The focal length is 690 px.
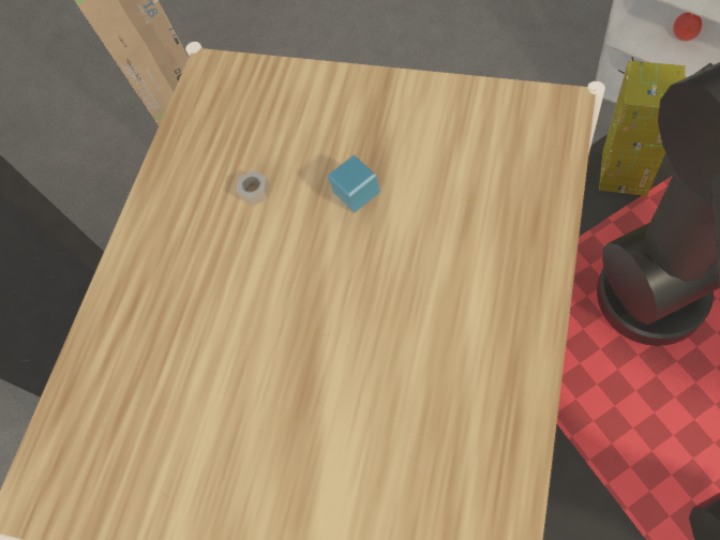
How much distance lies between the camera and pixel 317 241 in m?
0.378

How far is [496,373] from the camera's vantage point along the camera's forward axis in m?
0.331

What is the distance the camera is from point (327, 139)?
0.407m

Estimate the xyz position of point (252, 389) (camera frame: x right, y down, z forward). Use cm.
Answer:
(-5.3, 5.9, 34.7)

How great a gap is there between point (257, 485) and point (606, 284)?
0.644 metres

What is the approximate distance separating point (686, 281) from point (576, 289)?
6.91 inches

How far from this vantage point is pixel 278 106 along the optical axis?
16.66 inches

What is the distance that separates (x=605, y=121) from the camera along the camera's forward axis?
2.085 meters

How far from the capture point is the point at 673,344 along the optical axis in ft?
2.762

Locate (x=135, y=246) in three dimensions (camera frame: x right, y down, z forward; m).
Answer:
(-0.125, -0.013, 0.394)

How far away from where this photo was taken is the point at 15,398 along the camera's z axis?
6.516 feet

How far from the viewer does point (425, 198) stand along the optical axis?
1.245ft

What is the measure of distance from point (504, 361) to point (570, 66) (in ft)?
6.836

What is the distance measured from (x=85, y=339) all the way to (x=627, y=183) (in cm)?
76.4

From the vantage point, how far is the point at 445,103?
40.6cm

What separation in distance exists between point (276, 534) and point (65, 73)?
100.06 inches

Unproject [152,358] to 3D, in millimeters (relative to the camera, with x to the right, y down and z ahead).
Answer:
(-106, 46, 363)
